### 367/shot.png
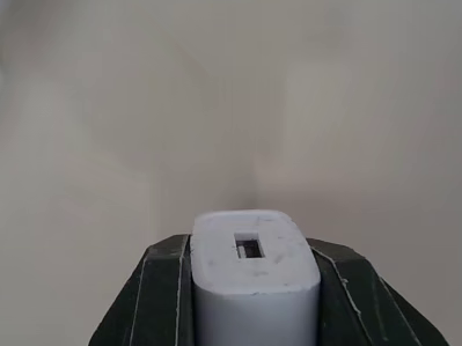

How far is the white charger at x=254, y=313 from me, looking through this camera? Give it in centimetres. About 7.4 centimeters
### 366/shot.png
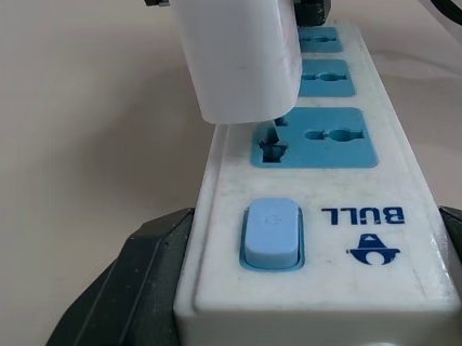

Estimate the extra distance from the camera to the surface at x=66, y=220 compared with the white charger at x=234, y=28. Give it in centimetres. About 6.0 centimeters
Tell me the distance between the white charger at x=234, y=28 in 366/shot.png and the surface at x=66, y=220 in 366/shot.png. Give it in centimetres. About 9.0 centimeters
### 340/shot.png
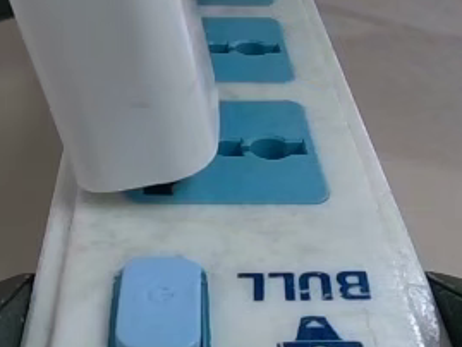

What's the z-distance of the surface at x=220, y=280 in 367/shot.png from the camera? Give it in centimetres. About 7.6 centimeters
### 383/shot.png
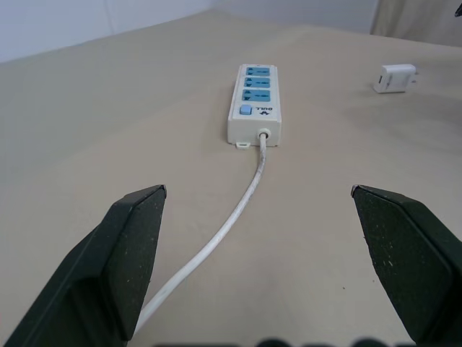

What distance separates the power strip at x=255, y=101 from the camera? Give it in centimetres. About 30.0 centimeters
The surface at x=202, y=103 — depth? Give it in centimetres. About 36.8 centimeters
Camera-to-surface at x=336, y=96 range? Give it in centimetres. About 38.8 centimeters
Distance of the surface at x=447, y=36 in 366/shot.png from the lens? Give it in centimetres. About 29.9 centimeters
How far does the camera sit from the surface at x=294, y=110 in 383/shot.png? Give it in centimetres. About 36.0 centimeters
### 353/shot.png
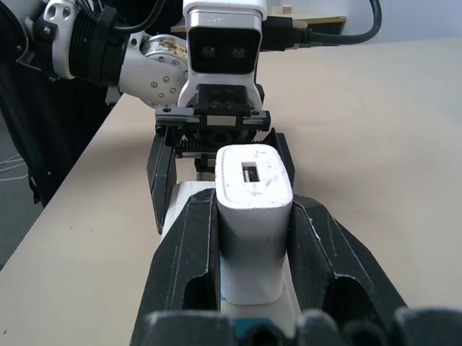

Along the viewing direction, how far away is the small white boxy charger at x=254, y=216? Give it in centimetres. About 8.1 centimeters
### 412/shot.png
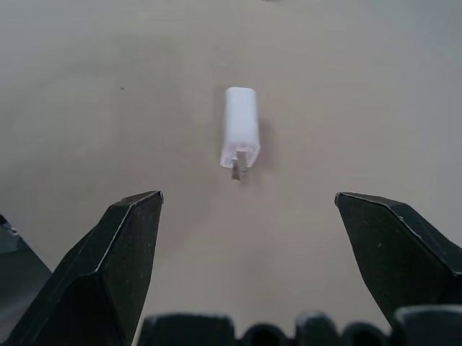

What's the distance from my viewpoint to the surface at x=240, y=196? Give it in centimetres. About 19.6 centimeters
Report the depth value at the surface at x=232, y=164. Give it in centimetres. About 20.4 centimeters
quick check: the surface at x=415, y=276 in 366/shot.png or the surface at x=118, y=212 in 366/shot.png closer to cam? The surface at x=415, y=276 in 366/shot.png
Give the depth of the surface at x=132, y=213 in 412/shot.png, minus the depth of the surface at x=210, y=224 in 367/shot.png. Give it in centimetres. -2.0 centimeters
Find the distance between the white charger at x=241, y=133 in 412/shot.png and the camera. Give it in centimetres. About 19.4 centimeters
